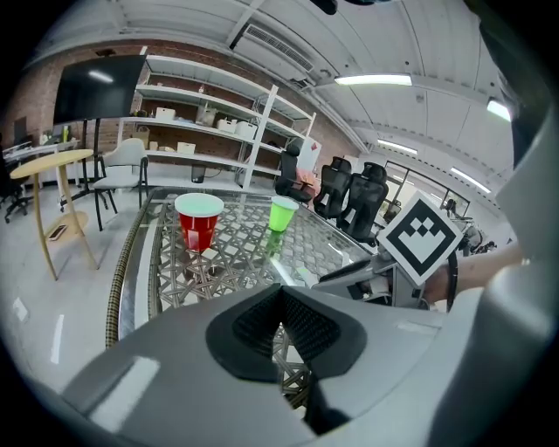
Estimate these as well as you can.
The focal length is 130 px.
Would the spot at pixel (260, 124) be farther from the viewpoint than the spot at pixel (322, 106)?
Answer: No.
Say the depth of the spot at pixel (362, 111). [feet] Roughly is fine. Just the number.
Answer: 8
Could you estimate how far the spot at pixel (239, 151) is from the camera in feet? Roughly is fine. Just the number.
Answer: 8
